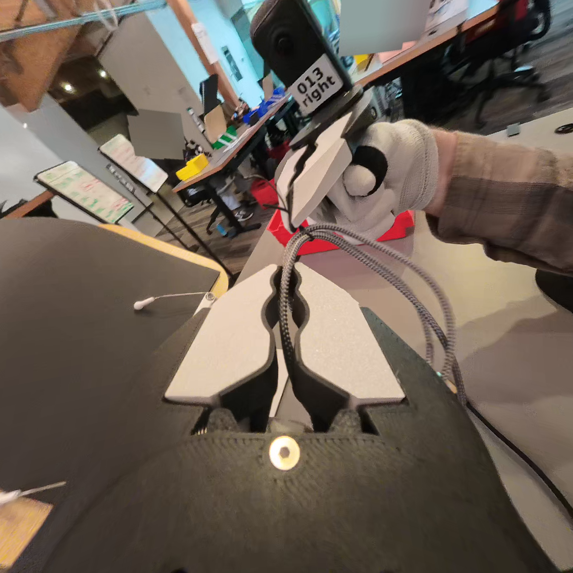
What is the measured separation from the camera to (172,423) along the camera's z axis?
5.7cm

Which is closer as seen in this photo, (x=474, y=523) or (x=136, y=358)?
(x=474, y=523)

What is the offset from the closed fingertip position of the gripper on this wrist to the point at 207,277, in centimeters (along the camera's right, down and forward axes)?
(-12.0, -0.2, 22.2)

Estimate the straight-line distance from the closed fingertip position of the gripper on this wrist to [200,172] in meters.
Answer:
2.618

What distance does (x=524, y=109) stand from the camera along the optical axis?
1.733 metres

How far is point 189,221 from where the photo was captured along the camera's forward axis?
4186 millimetres

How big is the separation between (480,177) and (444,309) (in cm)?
18.1

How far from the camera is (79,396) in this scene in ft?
0.809

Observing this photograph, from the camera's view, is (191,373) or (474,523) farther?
(191,373)

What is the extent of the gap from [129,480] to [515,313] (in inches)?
15.94

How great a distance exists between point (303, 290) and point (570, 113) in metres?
0.746

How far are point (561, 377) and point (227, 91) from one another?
4860mm

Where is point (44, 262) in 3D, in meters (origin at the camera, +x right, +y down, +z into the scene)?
(-0.324, -0.032, 0.322)

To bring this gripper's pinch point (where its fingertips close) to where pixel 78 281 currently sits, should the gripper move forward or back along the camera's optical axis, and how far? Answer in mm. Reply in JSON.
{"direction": "forward", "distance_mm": 172}

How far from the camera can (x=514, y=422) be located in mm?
240

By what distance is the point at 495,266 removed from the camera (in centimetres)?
34.9

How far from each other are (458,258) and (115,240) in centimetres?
53.4

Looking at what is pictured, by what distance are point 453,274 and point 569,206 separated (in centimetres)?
17.1

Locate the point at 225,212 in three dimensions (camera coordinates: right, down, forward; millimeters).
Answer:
(-656, -790, 2582)

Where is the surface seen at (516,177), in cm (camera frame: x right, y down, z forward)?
(20.8, -9.8, 21.8)

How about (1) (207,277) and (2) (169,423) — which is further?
(1) (207,277)

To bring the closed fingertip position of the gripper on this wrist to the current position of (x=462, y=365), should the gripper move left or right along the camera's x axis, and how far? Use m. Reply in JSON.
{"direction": "right", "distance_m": 0.214}

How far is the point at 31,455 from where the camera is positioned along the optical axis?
0.706 feet

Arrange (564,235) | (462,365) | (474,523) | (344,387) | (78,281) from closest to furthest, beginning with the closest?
(474,523)
(344,387)
(564,235)
(462,365)
(78,281)

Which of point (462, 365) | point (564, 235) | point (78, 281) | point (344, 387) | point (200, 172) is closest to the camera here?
point (344, 387)

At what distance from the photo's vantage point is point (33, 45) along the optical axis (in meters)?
4.125

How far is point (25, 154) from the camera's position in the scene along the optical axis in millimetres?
3251
